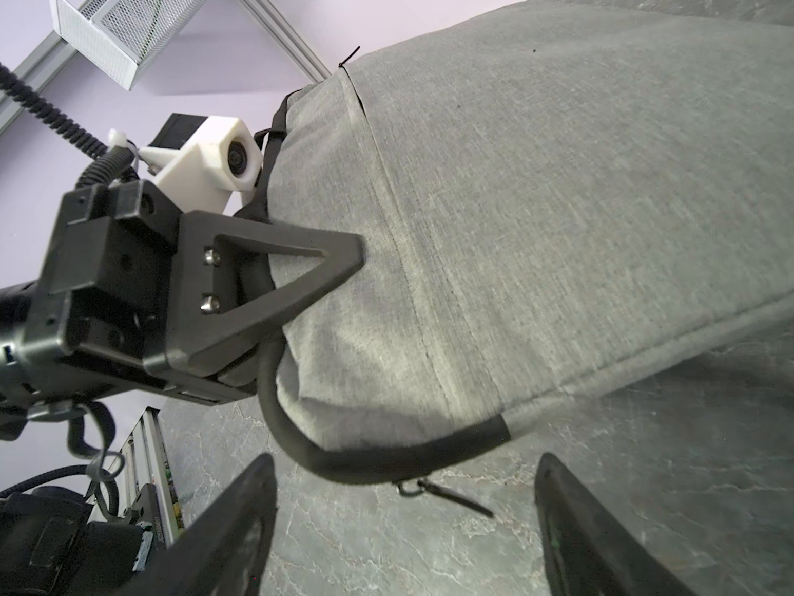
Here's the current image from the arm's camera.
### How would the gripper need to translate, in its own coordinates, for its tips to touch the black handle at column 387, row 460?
I'd say 0.2 inches left, 0.0 inches up and 0.2 inches forward.

